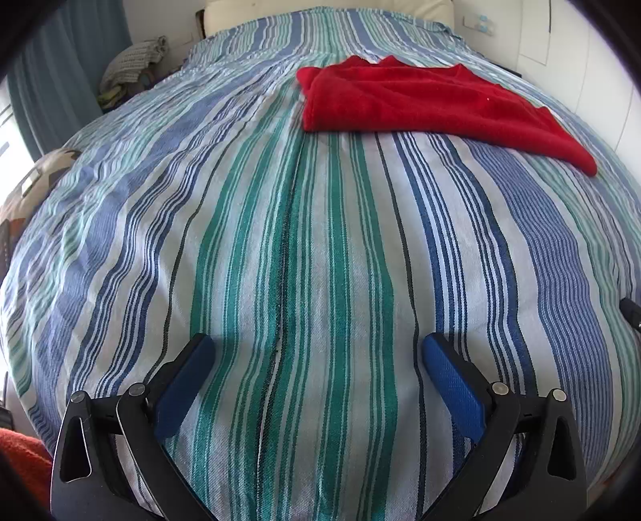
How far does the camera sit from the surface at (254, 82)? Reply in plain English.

That's 31.7 centimetres.

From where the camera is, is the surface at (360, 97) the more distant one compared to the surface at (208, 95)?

nope

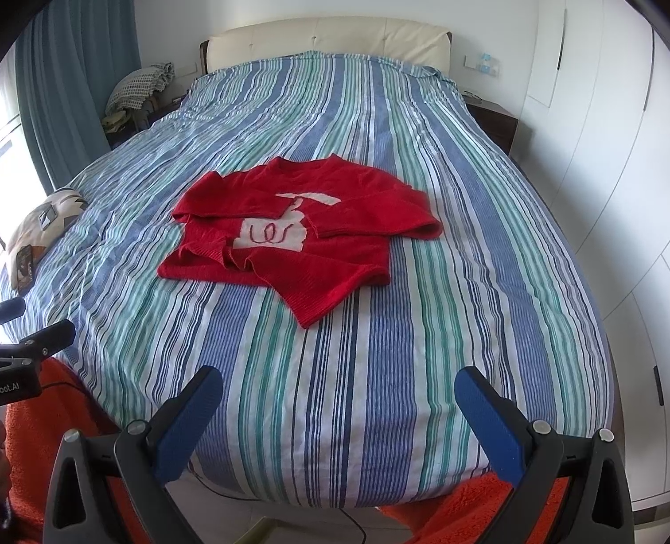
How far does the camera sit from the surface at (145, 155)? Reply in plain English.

That's 79.6 centimetres.

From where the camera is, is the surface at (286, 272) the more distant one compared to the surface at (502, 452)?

yep

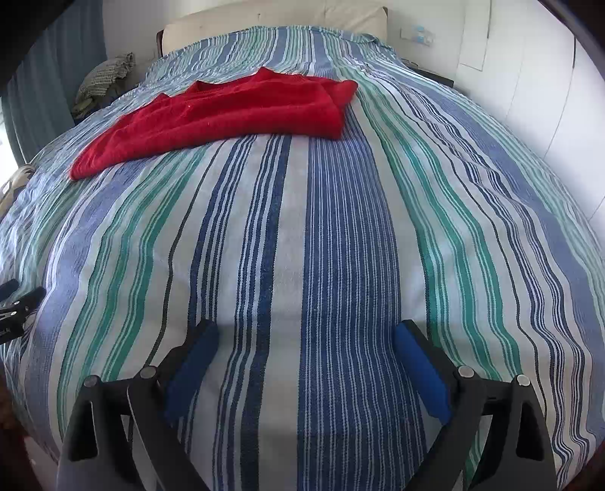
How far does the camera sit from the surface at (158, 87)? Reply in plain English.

That's 60.3 centimetres.

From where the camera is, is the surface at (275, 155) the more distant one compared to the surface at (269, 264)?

yep

